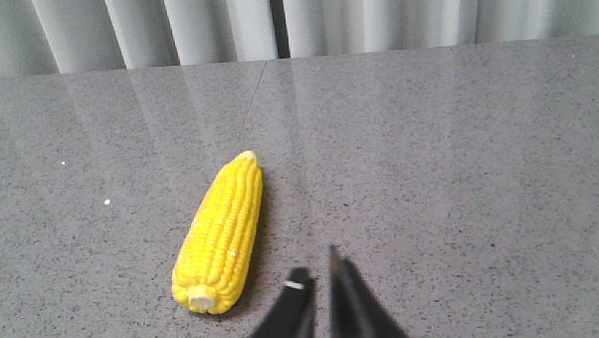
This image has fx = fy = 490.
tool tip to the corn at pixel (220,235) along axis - 21 centimetres
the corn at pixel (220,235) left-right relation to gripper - left
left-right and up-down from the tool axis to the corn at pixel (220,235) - 7 centimetres to the left; 10 centimetres down
